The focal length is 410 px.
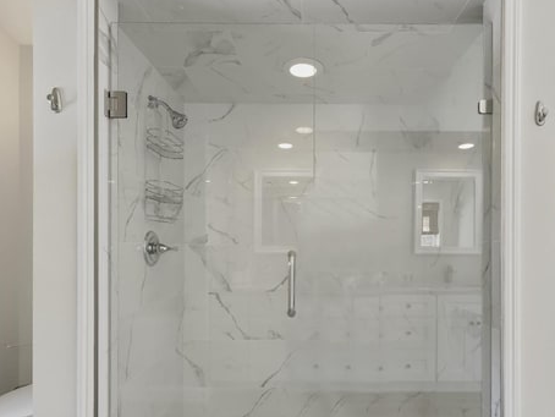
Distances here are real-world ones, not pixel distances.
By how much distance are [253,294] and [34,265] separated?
794mm

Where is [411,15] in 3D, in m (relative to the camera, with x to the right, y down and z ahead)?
(0.55, -0.79, 1.72)

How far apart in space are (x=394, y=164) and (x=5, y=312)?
2.61 m

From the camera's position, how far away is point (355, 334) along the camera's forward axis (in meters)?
1.69

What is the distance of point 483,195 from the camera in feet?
5.18

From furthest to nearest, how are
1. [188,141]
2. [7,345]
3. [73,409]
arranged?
[7,345]
[188,141]
[73,409]

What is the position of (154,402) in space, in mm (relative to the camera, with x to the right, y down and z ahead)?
(-508, 811, 1707)

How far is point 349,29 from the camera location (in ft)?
5.54

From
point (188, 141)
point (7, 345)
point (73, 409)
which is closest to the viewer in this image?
point (73, 409)

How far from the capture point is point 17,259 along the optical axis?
2.88 m

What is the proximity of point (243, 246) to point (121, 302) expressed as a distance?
1.70 feet

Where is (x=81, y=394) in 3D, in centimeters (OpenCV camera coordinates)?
(-69, 66, 147)

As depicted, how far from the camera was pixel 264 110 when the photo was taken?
5.66 feet

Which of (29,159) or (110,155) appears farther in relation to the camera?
(29,159)

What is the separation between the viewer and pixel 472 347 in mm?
1565

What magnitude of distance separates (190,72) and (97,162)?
51 cm

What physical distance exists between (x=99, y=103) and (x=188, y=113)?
1.08 feet

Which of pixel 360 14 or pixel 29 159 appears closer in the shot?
pixel 360 14

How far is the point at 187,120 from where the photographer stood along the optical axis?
5.77 ft

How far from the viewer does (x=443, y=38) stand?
166cm

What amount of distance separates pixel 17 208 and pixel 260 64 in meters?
2.12

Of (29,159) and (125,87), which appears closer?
(125,87)

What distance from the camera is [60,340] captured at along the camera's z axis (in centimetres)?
151
